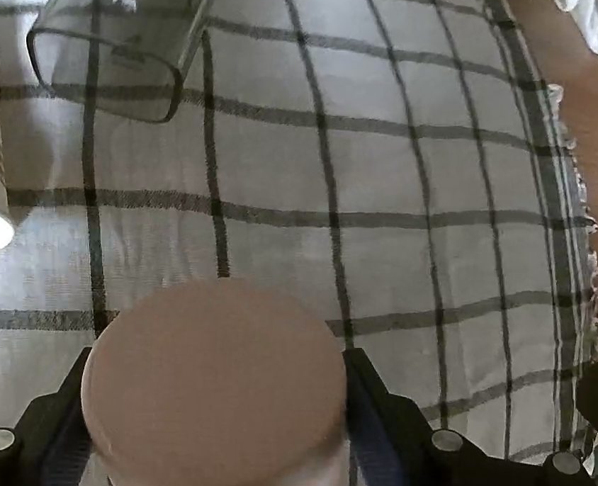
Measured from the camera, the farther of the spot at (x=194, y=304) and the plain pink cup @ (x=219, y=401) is the spot at (x=194, y=304).
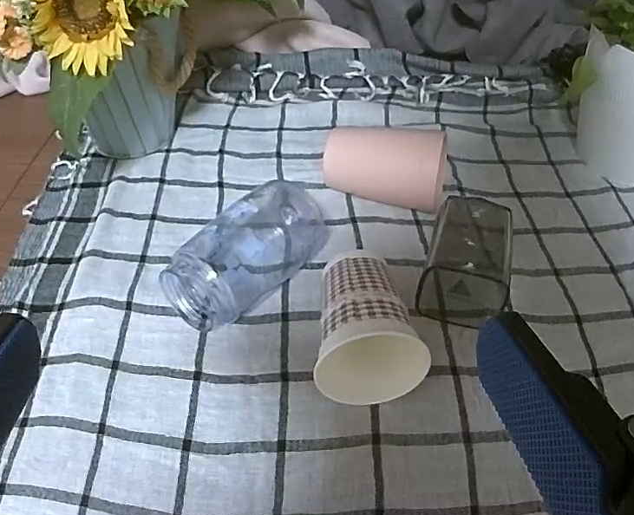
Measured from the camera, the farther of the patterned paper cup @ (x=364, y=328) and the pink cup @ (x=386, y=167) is the pink cup.
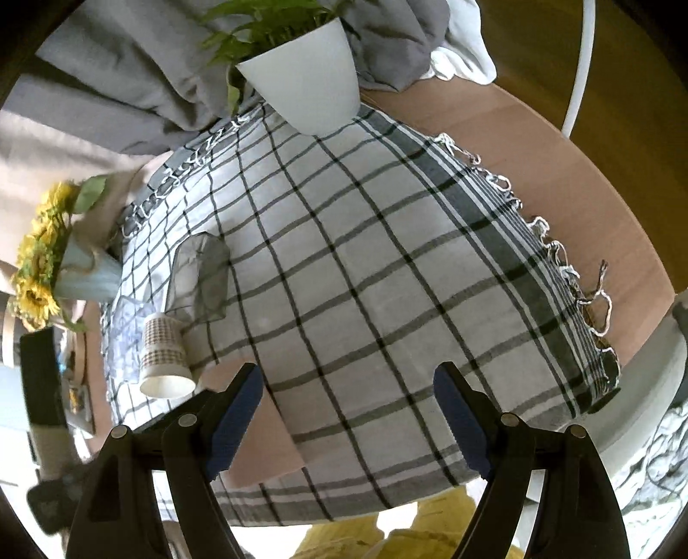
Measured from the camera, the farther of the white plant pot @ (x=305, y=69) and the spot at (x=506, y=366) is the white plant pot @ (x=305, y=69).
